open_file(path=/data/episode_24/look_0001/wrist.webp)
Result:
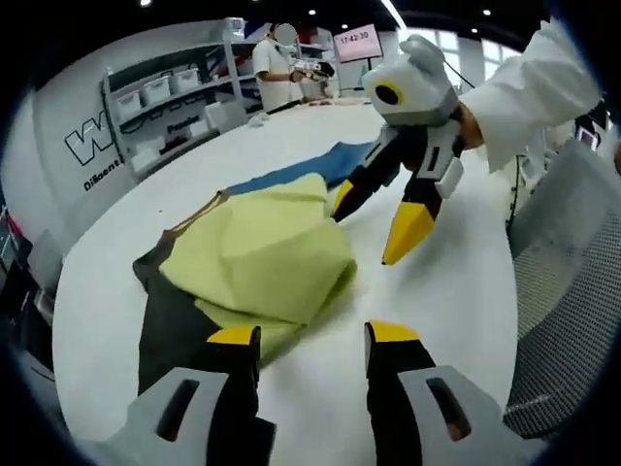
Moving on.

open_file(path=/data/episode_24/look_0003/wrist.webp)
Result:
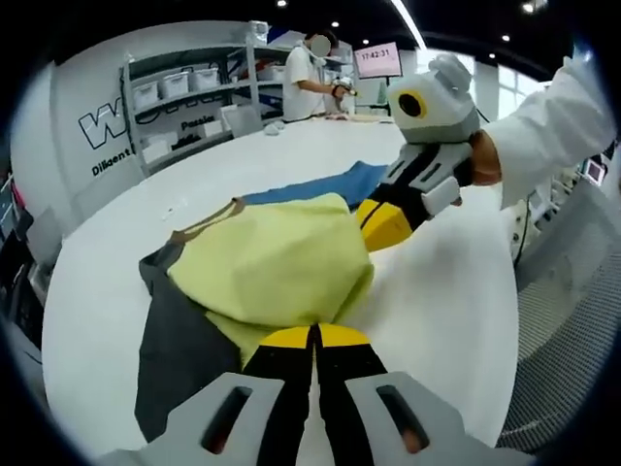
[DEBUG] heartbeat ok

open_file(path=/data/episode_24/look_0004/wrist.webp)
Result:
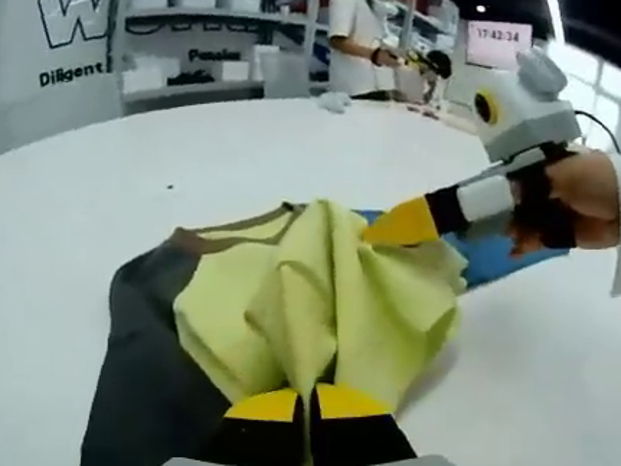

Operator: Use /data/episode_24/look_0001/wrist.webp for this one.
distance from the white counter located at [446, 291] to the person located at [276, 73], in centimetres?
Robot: 161.7
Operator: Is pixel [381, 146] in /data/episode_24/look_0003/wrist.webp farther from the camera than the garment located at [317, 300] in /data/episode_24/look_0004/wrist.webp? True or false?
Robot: True
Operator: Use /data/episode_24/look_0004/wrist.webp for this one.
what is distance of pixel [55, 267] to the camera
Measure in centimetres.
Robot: 20.9
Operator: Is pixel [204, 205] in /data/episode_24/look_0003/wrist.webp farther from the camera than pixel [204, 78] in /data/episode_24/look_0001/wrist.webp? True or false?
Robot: False
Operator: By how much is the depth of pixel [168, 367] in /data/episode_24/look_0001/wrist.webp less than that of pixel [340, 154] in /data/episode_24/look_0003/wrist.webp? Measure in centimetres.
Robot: 41.9
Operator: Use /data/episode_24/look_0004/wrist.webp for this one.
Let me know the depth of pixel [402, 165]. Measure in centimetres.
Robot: 54.8
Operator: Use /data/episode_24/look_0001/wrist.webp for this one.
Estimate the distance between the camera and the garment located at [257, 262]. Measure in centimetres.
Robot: 14.4
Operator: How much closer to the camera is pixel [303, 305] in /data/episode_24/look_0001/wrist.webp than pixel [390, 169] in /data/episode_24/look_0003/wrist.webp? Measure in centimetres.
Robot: 4.6
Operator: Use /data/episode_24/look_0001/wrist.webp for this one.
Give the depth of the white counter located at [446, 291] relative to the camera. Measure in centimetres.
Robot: 13.9
